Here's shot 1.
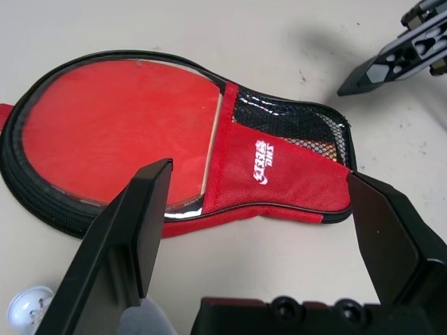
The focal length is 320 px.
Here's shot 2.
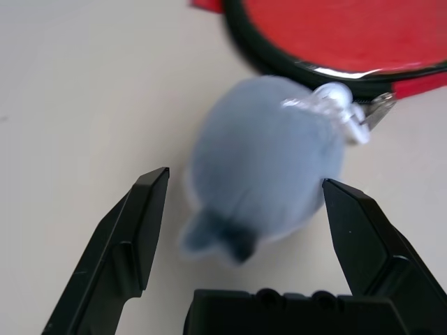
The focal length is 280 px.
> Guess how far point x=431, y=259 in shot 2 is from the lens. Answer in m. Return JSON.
{"value_m": 0.149}
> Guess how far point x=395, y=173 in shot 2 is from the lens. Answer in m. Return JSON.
{"value_m": 0.162}
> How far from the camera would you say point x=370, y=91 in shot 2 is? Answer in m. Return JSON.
{"value_m": 0.167}
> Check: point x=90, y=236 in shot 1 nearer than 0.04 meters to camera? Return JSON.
{"value": false}
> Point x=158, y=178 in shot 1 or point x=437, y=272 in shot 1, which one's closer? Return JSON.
{"value": "point x=437, y=272 in shot 1"}
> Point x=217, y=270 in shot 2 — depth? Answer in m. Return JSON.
{"value_m": 0.165}
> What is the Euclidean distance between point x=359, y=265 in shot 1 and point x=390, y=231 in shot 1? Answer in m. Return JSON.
{"value_m": 0.154}
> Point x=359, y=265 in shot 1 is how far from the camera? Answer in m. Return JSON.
{"value_m": 0.226}
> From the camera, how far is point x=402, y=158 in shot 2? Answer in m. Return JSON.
{"value_m": 0.162}
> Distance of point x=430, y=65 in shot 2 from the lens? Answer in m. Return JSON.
{"value_m": 0.160}
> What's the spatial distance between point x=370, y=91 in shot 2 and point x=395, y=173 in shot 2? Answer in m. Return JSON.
{"value_m": 0.052}
